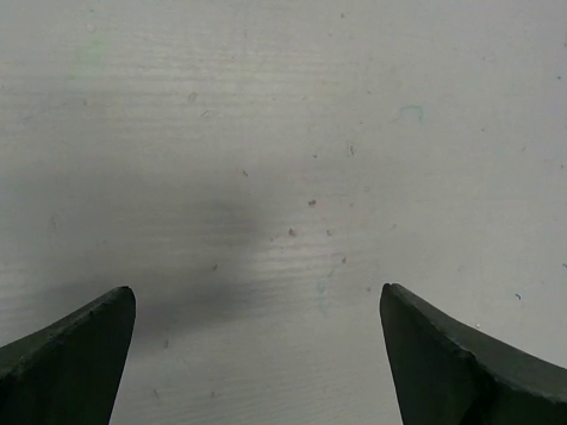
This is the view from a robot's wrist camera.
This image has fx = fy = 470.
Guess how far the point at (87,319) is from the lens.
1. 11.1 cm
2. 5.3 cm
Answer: 1
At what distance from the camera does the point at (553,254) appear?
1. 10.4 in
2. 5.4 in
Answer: 1
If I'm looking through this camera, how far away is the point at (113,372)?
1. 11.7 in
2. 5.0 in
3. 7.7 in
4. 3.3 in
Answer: 2
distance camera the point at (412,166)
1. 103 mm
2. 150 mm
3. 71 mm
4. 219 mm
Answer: 4
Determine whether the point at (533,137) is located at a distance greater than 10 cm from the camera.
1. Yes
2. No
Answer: 1
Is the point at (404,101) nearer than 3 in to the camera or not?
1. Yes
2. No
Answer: 2
